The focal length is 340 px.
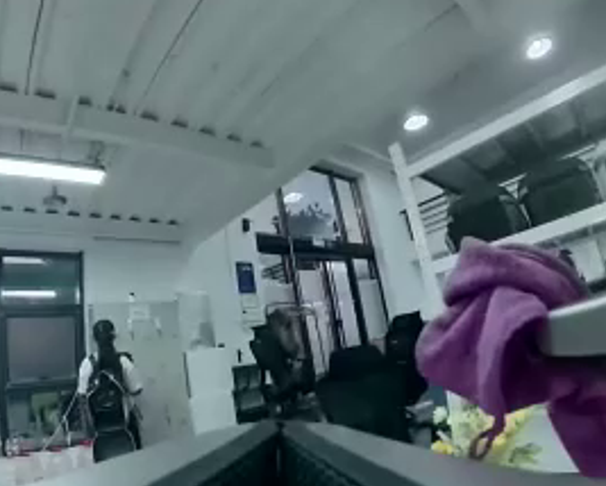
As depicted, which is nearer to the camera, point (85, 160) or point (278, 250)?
point (85, 160)

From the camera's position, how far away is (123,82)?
6.196ft

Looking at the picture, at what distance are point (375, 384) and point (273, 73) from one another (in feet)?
6.759

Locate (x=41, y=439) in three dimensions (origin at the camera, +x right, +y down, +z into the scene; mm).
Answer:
(-2712, 2076, 2679)

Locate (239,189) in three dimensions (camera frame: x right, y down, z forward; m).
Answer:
(-0.642, -0.550, 3.428)

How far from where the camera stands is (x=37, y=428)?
270.0 centimetres

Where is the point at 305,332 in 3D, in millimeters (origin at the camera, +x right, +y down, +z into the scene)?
(50, 1463, 5467)

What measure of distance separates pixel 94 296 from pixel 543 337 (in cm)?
413.3

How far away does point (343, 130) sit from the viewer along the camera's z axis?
99.88 inches

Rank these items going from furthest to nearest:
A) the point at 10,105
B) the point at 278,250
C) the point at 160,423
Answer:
1. the point at 278,250
2. the point at 160,423
3. the point at 10,105

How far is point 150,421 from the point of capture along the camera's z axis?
291.7cm

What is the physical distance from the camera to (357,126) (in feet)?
8.252

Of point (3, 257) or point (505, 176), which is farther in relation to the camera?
point (3, 257)

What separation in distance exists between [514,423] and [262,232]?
5.197 m

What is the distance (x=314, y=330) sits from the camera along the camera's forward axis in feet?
18.512

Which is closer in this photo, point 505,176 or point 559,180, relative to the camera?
point 559,180

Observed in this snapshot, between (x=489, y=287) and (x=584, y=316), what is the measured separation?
0.180 feet

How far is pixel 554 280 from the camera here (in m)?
0.167

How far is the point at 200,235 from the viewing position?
407.3 cm

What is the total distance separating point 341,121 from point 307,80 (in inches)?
15.52

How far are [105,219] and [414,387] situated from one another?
3.675 metres

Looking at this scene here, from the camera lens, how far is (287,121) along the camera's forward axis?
2.693m

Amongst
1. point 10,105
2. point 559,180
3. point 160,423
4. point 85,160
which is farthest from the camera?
point 160,423
